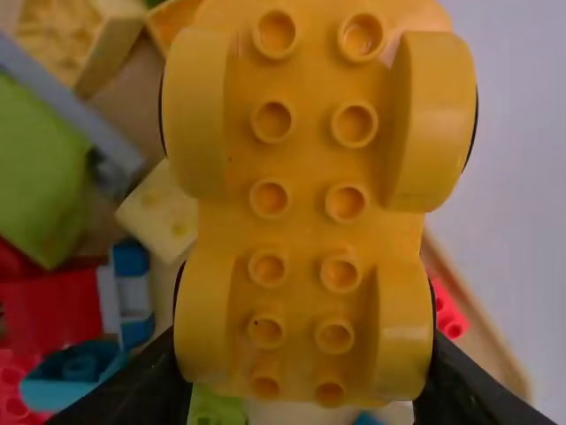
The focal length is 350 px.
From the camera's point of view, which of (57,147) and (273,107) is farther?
(57,147)

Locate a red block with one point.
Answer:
(49, 310)

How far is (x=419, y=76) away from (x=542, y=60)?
5.60 inches

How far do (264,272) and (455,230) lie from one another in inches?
5.13

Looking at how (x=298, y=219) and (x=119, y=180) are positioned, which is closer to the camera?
(x=298, y=219)

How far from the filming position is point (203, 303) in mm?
73

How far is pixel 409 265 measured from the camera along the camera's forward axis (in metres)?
0.078

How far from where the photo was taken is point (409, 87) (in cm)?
6.2

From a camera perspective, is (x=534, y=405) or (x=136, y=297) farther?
(x=534, y=405)

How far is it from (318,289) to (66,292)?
123 mm

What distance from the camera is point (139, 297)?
0.160 meters

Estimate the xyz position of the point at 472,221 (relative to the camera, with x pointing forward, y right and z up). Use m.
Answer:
(0.173, 0.092, -0.003)

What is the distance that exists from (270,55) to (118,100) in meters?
0.113

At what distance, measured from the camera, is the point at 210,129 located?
0.064 m

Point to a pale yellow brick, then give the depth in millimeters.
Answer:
(164,212), 143 millimeters

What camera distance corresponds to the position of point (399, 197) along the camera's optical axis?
0.070 m

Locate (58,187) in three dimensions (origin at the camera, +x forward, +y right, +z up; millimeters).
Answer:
(114, -78, 10)

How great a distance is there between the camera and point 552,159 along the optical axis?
16.8 cm

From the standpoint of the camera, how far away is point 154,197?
0.142m
